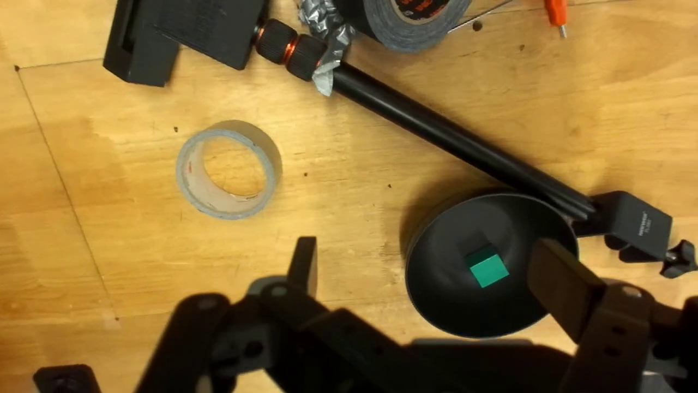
**Determine whether the green block at x=486, y=263 is narrower than 80 mm. Write 1 for yes and 0 for no.**
1

